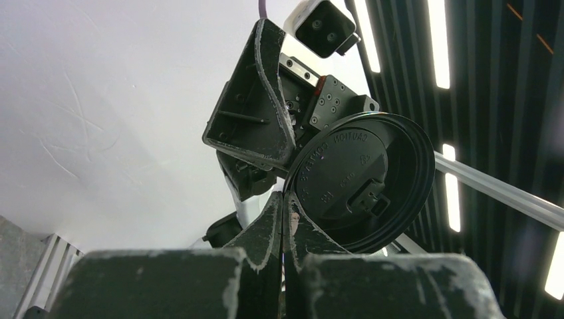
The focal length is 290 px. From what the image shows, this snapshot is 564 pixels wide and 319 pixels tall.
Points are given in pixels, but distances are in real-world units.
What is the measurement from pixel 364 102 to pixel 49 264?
2.458 ft

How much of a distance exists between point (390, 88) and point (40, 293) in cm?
297.4

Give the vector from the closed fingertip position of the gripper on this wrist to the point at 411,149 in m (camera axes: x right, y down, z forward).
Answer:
(0.070, -0.024, 0.008)

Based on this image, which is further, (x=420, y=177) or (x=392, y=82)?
(x=392, y=82)

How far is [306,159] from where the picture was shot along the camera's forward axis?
145 mm

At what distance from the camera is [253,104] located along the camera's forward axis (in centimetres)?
20.2

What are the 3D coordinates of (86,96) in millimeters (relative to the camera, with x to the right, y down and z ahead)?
(-428, -138, 608)

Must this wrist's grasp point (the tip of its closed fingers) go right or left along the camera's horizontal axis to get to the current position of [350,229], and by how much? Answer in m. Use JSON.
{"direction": "right", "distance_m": 0.040}

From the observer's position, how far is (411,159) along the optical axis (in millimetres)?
160

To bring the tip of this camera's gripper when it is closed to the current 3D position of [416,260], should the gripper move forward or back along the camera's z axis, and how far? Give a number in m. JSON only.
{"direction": "back", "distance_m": 0.117}

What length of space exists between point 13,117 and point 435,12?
242.2cm

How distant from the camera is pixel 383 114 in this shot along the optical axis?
0.142m

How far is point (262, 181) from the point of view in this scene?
1.152 feet

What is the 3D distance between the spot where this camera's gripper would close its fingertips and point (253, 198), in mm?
280

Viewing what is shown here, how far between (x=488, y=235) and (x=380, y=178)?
10.329 ft

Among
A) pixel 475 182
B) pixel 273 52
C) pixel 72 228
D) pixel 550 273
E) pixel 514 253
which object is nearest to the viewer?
pixel 273 52

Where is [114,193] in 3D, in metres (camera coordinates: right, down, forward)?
(-0.432, 0.082, 0.715)

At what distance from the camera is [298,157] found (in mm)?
144

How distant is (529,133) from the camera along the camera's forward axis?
1880 millimetres

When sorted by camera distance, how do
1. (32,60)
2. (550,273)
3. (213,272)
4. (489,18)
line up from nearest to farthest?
(213,272)
(32,60)
(489,18)
(550,273)

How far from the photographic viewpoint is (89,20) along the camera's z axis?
0.561 metres

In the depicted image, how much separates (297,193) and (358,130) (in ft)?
0.149

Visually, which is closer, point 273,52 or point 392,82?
point 273,52

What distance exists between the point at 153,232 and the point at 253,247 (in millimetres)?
835

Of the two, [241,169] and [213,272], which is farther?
[241,169]

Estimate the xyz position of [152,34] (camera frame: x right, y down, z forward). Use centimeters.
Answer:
(-29.0, -27.2, 61.7)

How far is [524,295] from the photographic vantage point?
2541 mm
